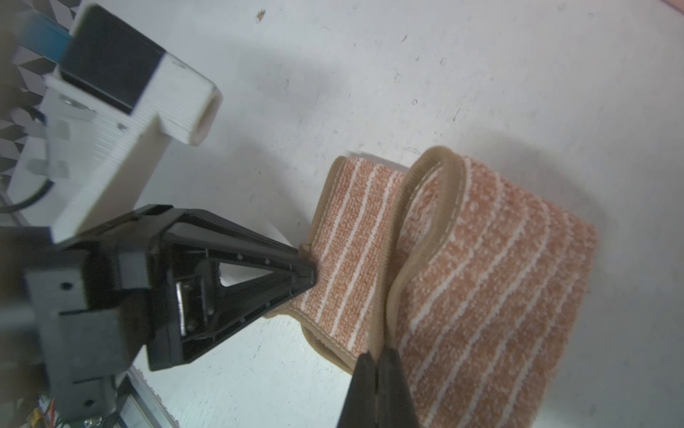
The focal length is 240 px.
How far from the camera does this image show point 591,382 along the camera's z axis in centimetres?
11.5

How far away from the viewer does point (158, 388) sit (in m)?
0.203

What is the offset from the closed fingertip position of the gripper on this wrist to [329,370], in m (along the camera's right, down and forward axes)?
(-0.017, 0.043, 0.063)

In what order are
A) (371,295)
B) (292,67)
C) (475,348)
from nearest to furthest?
(475,348), (371,295), (292,67)

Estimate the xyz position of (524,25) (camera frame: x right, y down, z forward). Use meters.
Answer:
(0.106, -0.107, 0.142)

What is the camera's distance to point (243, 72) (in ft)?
0.688

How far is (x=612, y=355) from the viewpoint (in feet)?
0.374

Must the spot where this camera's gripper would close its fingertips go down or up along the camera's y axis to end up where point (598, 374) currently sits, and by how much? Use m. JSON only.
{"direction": "down", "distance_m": 0.019}

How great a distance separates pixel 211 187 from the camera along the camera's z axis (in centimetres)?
20.7

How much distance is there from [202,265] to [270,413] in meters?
0.119

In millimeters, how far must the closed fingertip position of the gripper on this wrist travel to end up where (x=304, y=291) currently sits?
68

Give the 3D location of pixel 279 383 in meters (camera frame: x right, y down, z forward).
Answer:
(-0.048, 0.108, 0.168)

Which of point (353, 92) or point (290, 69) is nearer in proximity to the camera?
point (353, 92)

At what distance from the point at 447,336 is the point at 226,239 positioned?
11.3 centimetres

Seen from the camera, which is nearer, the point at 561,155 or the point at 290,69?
the point at 561,155

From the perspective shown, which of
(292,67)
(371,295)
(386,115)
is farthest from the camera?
(292,67)

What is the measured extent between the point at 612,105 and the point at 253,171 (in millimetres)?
226

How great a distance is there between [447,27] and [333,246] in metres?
0.153

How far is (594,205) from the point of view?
0.122 metres

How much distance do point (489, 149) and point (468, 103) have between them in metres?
0.030

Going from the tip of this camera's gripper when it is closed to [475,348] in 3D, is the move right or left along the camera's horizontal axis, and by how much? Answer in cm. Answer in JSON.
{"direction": "right", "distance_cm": 4.0}

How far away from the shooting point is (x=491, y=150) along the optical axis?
0.460 feet

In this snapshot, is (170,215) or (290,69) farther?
(290,69)

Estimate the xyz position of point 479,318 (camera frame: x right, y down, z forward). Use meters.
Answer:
(0.046, 0.033, 0.084)

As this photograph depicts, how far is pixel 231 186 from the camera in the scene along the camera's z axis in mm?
200

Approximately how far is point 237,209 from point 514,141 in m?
0.196

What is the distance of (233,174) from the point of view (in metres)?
0.200
